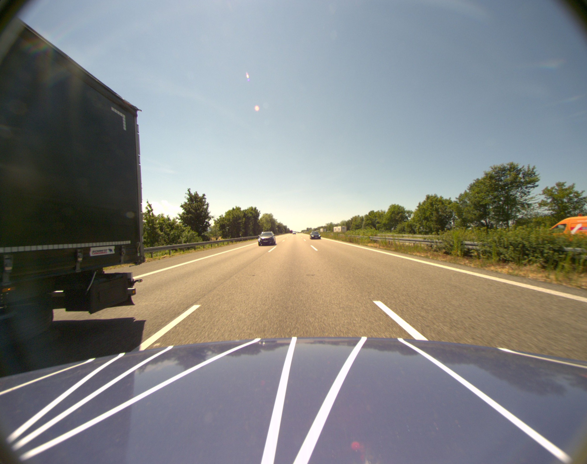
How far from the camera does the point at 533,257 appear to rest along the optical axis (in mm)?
6950

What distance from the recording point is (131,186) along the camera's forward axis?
149 inches

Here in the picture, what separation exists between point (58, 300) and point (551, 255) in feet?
39.6

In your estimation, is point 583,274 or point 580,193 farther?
point 580,193

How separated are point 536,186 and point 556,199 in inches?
161

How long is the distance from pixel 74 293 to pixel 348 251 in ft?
48.6

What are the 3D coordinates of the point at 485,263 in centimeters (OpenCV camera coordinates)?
(814, 124, 879)

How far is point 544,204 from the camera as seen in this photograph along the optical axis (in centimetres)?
2496

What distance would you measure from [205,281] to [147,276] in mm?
3359

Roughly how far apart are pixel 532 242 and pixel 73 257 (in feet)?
39.7

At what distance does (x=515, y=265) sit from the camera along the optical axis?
7584 millimetres

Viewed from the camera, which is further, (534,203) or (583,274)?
(534,203)

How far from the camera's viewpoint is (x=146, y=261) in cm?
413

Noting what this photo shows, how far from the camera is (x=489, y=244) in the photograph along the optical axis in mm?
8375

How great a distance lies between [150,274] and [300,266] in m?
6.59

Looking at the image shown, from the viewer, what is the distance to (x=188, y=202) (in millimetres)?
33287

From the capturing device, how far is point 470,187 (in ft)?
116

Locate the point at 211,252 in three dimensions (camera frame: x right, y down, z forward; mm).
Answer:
(-7181, 1617, 17879)

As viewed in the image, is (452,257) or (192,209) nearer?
(452,257)

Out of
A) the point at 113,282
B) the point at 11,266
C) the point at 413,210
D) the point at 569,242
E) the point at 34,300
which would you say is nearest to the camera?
the point at 11,266

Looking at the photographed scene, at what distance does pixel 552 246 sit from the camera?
6.59 meters

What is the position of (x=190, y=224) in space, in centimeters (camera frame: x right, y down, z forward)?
(-1583, -144, 3122)

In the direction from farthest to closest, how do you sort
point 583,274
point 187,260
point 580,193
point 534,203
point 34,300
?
point 534,203 > point 580,193 > point 187,260 > point 583,274 > point 34,300
